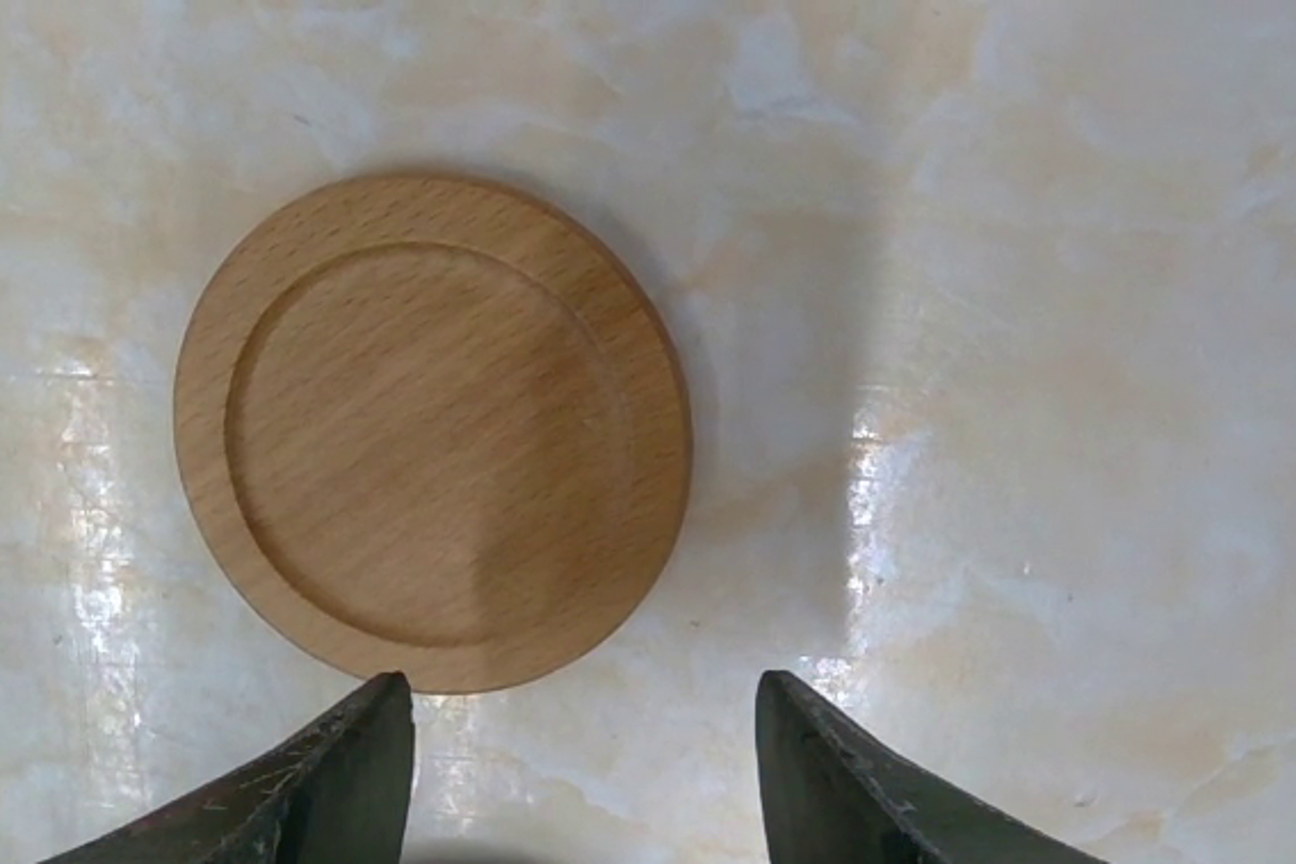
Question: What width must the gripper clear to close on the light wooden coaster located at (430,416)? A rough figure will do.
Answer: 0.09 m

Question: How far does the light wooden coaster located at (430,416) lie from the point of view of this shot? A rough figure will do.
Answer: 0.17 m

